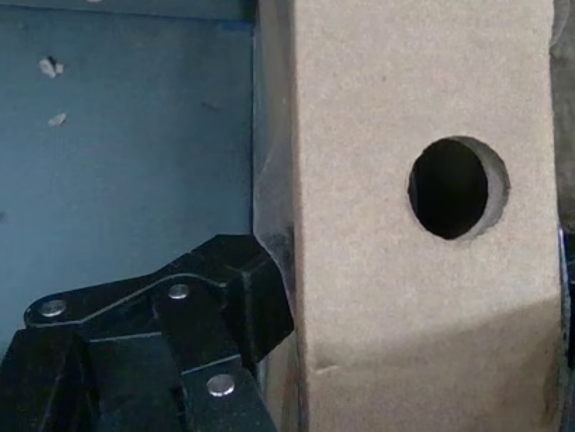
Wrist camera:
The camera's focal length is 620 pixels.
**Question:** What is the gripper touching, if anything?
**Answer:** The black gripper is right up against the side of a cardboard box and seems to be touching it.

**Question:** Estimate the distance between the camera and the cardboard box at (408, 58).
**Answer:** 106 mm

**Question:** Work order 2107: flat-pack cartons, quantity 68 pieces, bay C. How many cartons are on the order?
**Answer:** 68 pieces

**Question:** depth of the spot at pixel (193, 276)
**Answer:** 121 mm

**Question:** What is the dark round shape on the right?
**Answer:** A hole cut in cardboard

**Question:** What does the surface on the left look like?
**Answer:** It is a flat, blue-grey surface with a few small pale scraps on it.

